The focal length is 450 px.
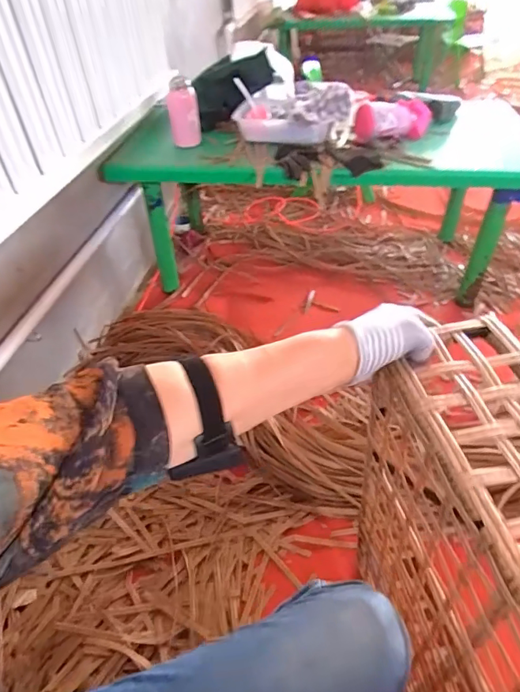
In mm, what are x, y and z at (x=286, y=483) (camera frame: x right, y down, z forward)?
(62, 323, 1062)

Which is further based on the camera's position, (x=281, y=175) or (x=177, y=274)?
(x=177, y=274)

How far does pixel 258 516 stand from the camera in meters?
1.02

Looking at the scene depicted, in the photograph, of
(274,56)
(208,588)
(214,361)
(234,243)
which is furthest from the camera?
(234,243)

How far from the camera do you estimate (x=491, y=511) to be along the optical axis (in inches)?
13.00

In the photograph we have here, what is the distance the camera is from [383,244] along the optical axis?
196.2 cm

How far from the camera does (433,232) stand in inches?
80.91

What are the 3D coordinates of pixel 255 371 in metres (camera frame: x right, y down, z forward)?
(-0.004, 0.022, 0.381)

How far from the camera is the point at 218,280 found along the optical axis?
1.83m

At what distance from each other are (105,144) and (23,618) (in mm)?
1212

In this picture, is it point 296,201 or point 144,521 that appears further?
point 296,201

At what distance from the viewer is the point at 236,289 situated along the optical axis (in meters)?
1.79

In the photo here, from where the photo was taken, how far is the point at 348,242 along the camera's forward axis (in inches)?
76.77

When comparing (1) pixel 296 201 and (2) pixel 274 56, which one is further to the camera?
(1) pixel 296 201

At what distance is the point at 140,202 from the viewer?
5.368 feet

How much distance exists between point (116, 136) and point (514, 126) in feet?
4.44

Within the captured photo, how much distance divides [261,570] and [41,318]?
0.84 metres

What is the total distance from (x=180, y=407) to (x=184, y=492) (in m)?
0.79

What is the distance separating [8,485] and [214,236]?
6.521 ft

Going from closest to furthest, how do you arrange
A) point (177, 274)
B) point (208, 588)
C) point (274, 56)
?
point (208, 588) → point (274, 56) → point (177, 274)

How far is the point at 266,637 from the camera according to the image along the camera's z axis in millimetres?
427

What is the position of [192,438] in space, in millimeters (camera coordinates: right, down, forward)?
(-54, 74, 362)

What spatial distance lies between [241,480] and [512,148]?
1.51 metres
